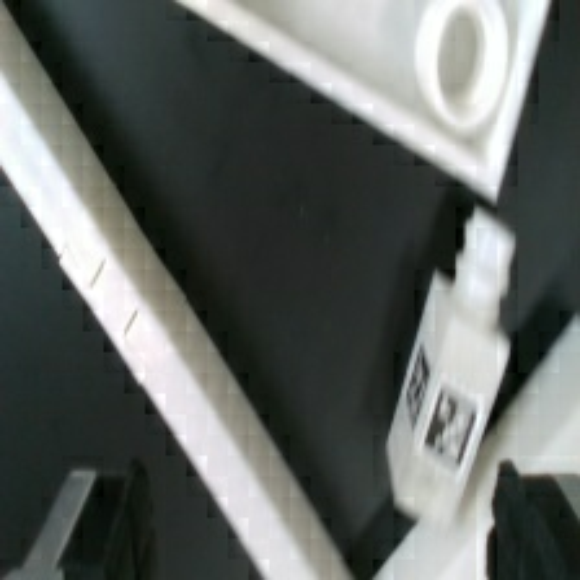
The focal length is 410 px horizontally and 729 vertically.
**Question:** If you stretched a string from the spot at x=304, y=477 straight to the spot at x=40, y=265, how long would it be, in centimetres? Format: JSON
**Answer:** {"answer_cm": 16.3}

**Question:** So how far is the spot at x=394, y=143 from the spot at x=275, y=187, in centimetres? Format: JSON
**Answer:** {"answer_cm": 6.2}

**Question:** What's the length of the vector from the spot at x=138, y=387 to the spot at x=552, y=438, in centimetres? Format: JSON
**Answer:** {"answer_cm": 22.1}

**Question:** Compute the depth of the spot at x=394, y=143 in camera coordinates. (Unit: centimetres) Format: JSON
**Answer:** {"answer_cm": 20.5}

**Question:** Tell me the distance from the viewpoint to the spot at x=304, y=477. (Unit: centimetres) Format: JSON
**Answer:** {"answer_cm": 24.5}

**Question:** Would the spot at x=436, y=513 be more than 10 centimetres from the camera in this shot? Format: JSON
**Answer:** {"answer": true}

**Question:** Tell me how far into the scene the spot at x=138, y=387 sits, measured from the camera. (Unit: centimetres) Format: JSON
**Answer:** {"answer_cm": 23.7}

